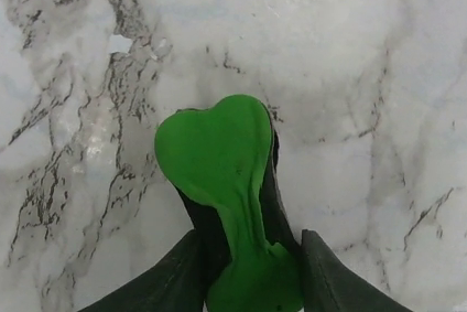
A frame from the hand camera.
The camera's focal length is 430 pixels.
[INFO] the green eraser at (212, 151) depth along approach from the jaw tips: 0.5 centimeters
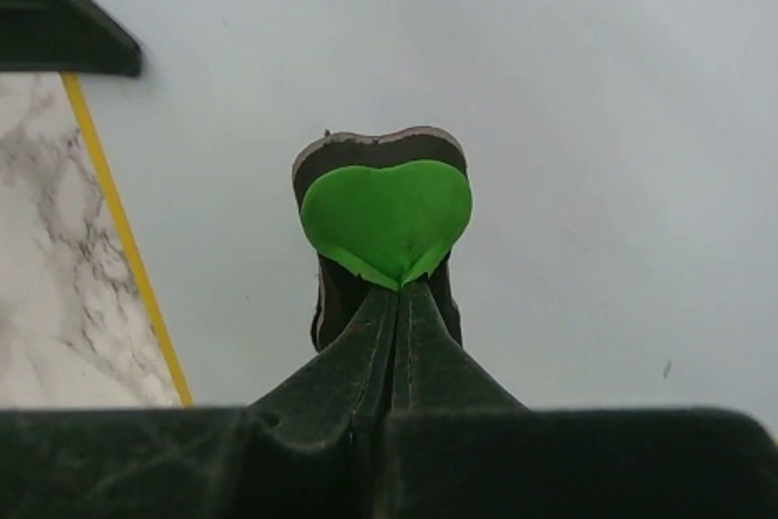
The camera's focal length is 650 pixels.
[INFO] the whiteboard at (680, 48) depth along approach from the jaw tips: 11.7 centimeters
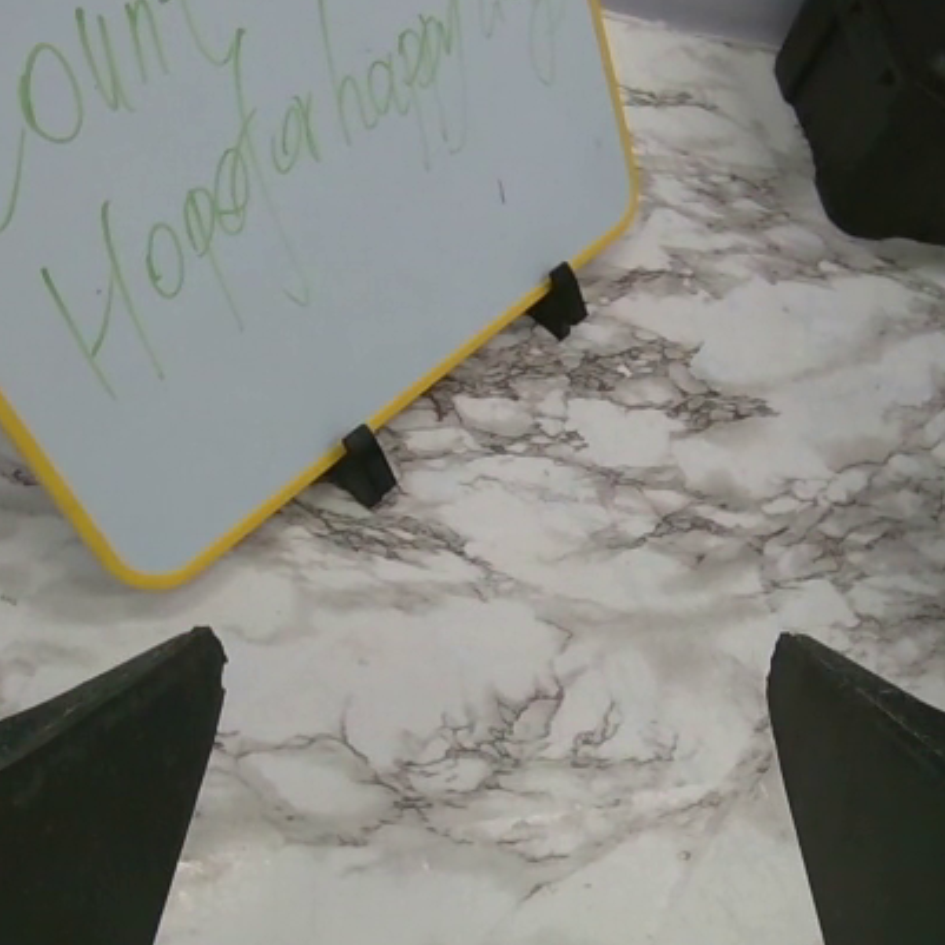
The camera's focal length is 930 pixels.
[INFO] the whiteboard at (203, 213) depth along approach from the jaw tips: 22.0 centimeters
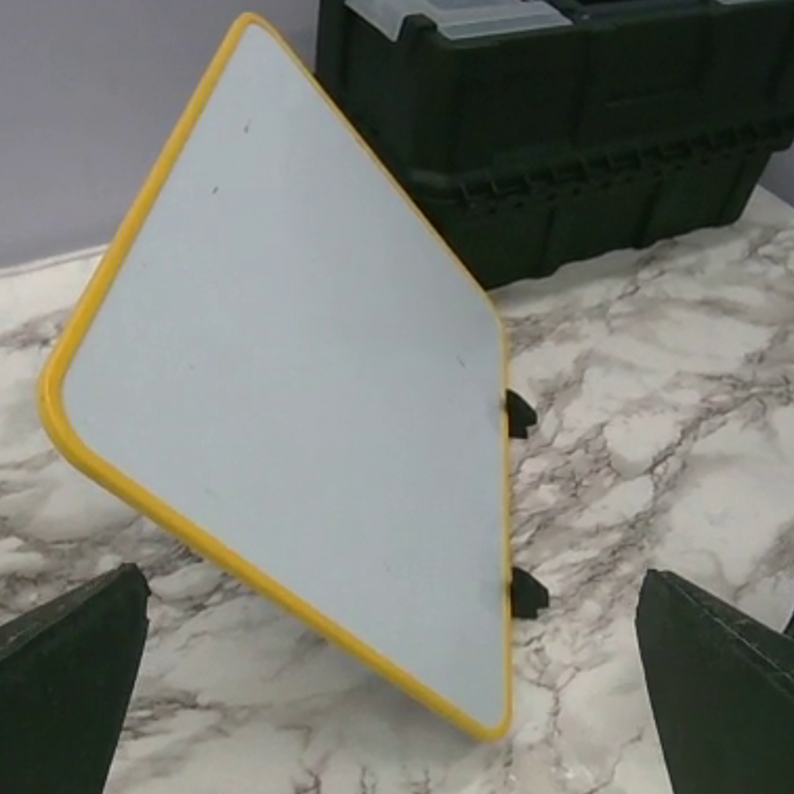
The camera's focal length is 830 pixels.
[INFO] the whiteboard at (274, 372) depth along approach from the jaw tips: 19.3 centimeters
